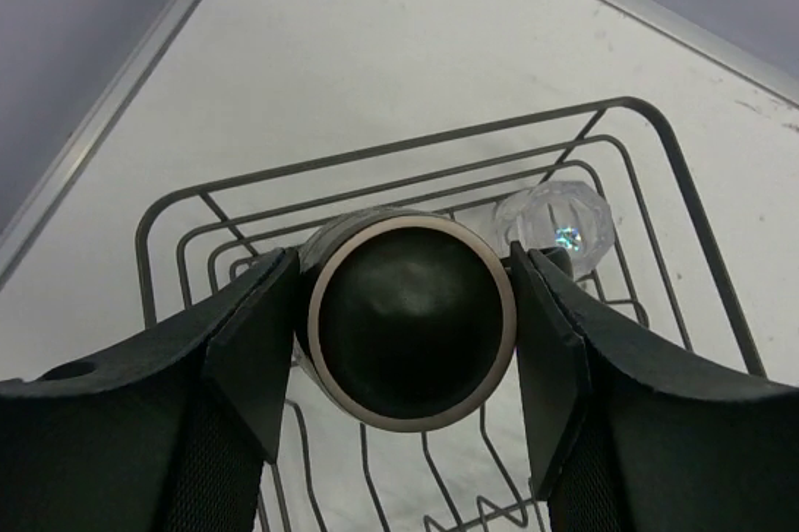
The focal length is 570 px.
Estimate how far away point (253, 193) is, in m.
0.348
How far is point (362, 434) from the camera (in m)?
0.327
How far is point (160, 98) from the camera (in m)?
0.351
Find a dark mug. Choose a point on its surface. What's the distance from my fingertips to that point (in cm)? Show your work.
Where the fingertips would meet: at (403, 291), depth: about 14.8 cm
Dark mug: at (407, 328), depth: about 12.7 cm
Ahead = object depth - fingertip depth = 12.7 - 14.8 = -2.1 cm
Right of the fingertips: about 0.2 cm
Down from the fingertips: about 0.5 cm
Straight-line distance = sqrt(ahead^2 + right^2 + down^2) = sqrt((-2.1)^2 + 0.2^2 + 0.5^2) = 2.2 cm
